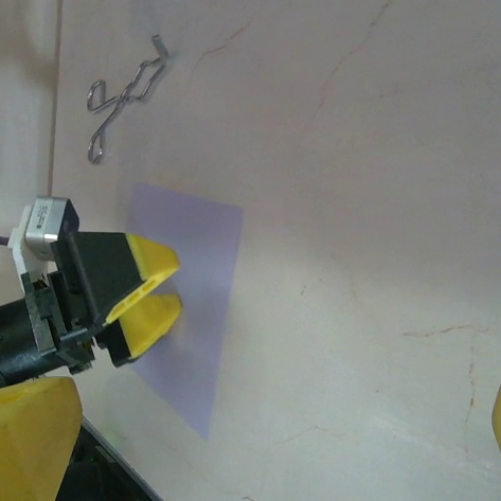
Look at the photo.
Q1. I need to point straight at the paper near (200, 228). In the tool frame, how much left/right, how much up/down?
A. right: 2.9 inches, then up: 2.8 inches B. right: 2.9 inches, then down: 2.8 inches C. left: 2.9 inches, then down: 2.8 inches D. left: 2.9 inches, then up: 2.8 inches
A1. C.

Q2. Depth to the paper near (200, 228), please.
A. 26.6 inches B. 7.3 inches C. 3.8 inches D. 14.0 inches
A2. D.

